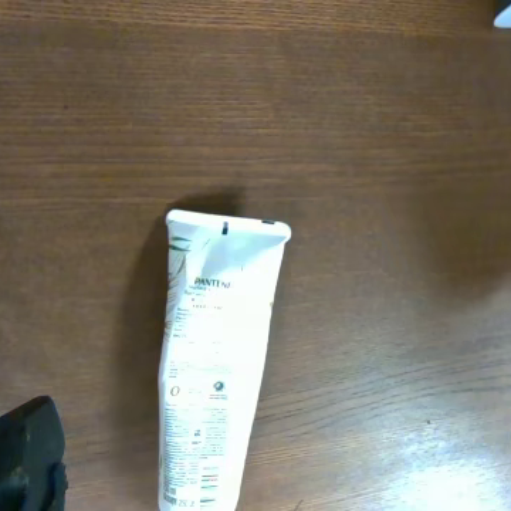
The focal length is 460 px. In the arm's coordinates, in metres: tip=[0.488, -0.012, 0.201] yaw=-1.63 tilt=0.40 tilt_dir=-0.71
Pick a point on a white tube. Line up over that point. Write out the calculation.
White tube: pixel (226, 250)
Spot straight below the gripper: (212, 273)
Gap right in the image: about 0.008 m
Gap up in the image: about 0.013 m
Image right, in the arm's axes = (cos(yaw), sin(yaw)) = (cos(-1.63), sin(-1.63)) = (-0.059, -0.998)
Image up, in the arm's axes = (-sin(yaw), cos(yaw)) = (0.998, -0.059)
Move = gap right * image right + gap up * image up = 0.008 * (-0.059, -0.998) + 0.013 * (0.998, -0.059) = (0.013, -0.009) m
Target = tip + move = (0.488, -0.012) + (0.013, -0.009) = (0.501, -0.021) m
Length of the move = sqrt(0.013^2 + (-0.009)^2) = 0.016 m
Already lined up (within 0.02 m)? 0.016 < 0.02, so yes
